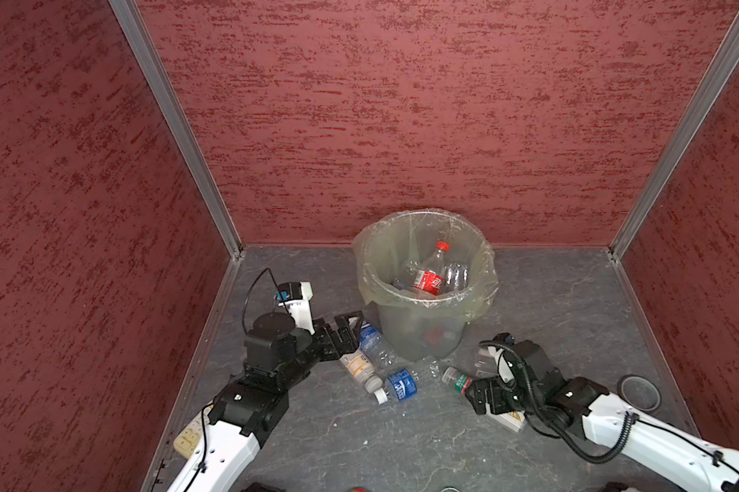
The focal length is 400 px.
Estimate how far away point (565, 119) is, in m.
0.942
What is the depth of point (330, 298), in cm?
112.3
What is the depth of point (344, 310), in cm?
109.4
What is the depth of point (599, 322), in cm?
107.2
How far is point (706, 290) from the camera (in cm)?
90.4
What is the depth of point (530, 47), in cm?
81.7
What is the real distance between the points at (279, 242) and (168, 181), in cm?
37.2
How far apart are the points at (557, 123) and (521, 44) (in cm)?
21.2
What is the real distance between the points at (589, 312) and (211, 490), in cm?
97.2
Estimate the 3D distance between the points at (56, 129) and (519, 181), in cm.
96.4
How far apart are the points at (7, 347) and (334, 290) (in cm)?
67.9
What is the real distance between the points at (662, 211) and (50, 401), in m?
1.367
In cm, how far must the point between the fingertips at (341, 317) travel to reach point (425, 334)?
25.2
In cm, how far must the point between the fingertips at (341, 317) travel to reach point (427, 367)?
26.4
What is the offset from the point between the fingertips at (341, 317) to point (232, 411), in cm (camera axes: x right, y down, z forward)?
-10.4, 10.4, -23.6
